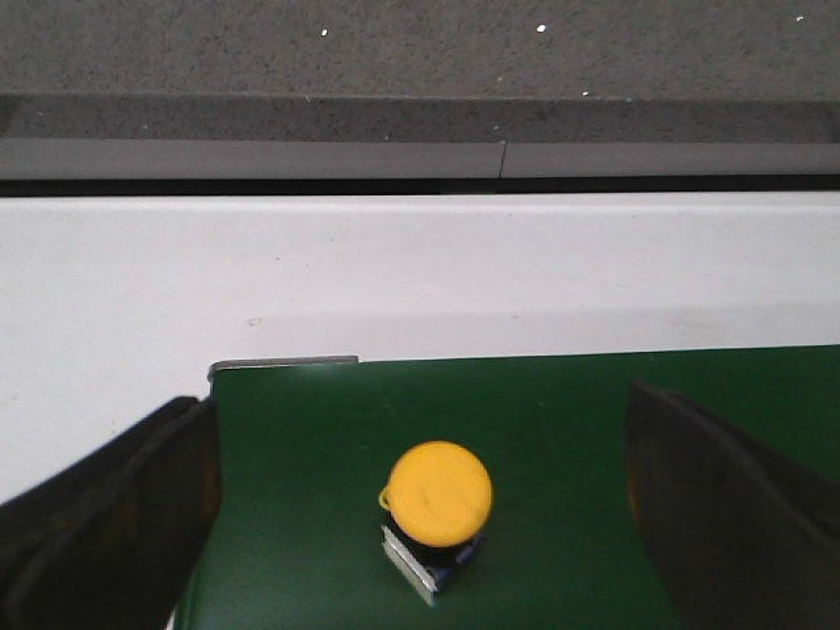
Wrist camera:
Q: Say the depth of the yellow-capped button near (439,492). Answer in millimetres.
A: 248
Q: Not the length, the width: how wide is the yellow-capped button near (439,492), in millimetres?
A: 41
